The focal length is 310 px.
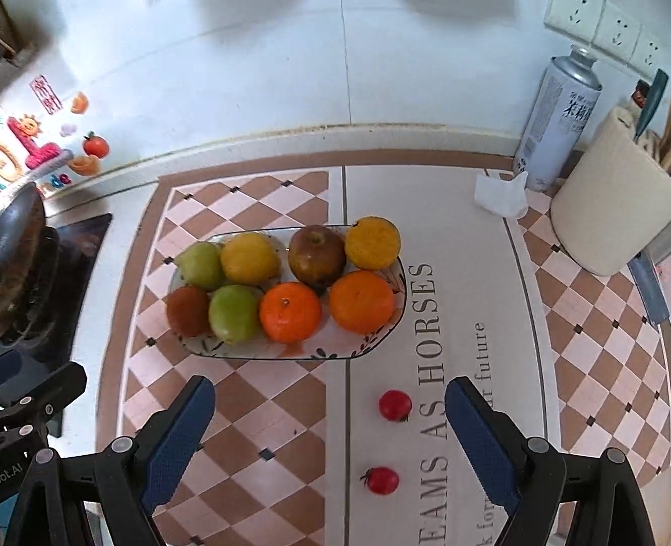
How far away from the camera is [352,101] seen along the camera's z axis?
0.404 metres

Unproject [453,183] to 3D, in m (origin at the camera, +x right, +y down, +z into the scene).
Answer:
(0.177, -0.136, 0.432)

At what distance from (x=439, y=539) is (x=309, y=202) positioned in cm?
45.1

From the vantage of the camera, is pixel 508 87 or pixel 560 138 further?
pixel 508 87

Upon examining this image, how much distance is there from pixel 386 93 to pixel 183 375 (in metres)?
0.461

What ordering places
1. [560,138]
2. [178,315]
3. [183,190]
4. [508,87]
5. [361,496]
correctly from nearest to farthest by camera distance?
[361,496] < [178,315] < [560,138] < [508,87] < [183,190]

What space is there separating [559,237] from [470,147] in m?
0.205

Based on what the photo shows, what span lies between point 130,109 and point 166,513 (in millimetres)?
570

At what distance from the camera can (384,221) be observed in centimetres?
31.3

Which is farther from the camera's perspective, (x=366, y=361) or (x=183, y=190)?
(x=183, y=190)

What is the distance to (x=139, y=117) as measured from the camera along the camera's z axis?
15.03 inches

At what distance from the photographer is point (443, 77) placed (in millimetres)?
357

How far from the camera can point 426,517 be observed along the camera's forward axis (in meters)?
0.235

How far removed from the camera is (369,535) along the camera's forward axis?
23.1 cm

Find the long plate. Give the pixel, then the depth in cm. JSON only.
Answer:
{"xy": [383, 334], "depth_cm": 30.5}

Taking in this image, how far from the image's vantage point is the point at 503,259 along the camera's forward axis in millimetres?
367

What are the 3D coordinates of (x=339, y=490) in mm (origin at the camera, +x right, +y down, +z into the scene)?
(5, 218, 258)

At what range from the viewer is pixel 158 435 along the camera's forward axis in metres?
0.070
